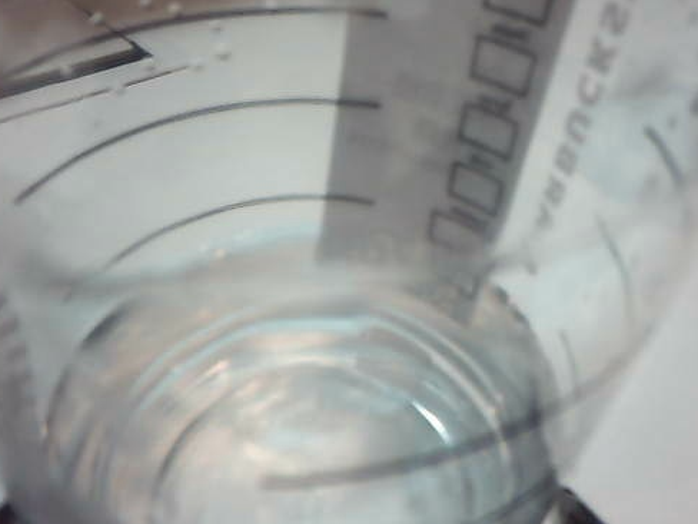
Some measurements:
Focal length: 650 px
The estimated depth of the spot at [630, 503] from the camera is 0.122 m.
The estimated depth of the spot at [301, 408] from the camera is 0.139 m.
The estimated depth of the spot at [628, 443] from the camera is 0.132 m.
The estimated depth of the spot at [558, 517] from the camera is 0.083 m.
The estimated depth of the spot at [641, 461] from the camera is 0.129 m.
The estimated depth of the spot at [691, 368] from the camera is 0.147 m.
